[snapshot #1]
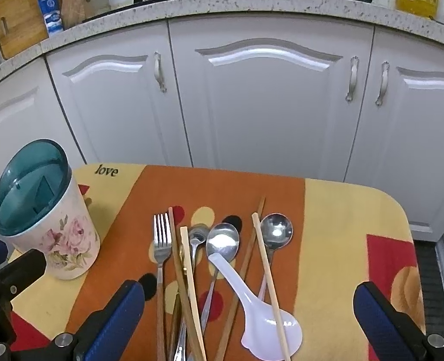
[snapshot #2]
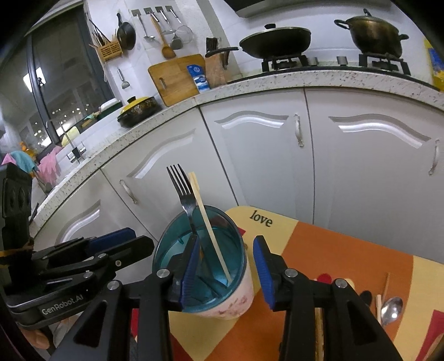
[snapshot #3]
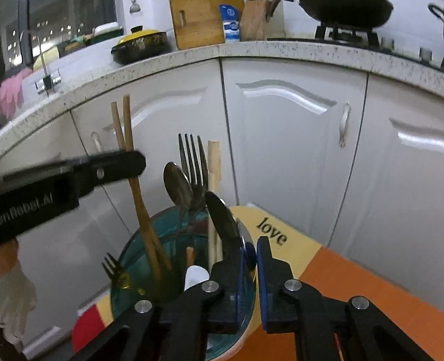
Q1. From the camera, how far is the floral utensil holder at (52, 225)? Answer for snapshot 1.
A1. Approximately 23.2 centimetres

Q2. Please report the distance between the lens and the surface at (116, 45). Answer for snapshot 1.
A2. Approximately 58.6 centimetres

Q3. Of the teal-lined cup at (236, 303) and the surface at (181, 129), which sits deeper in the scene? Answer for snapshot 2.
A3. The surface at (181, 129)

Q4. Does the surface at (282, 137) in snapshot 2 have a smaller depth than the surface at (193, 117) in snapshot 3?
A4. Yes

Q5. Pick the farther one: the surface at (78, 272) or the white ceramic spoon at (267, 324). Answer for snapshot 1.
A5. The surface at (78, 272)

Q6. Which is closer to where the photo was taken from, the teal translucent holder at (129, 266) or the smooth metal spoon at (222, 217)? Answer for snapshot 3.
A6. The smooth metal spoon

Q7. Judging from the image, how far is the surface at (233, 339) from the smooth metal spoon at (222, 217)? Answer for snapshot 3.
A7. Approximately 8.1 centimetres

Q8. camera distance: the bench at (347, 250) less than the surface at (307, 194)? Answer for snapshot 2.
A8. Yes

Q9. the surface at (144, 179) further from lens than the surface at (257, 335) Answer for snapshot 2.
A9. Yes

